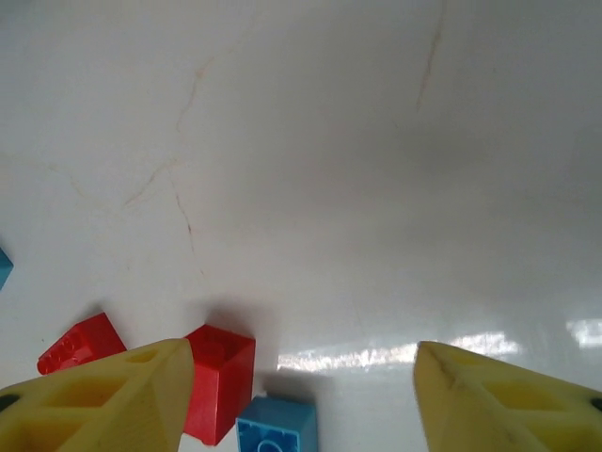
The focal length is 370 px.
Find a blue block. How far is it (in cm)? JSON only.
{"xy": [277, 424], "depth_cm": 16.1}
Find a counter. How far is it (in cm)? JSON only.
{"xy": [394, 169], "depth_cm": 14.7}
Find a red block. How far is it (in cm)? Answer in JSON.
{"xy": [221, 378], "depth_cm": 15.8}
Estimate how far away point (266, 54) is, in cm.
16.1
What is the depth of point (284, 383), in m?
0.182
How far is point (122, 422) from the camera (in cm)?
6.0
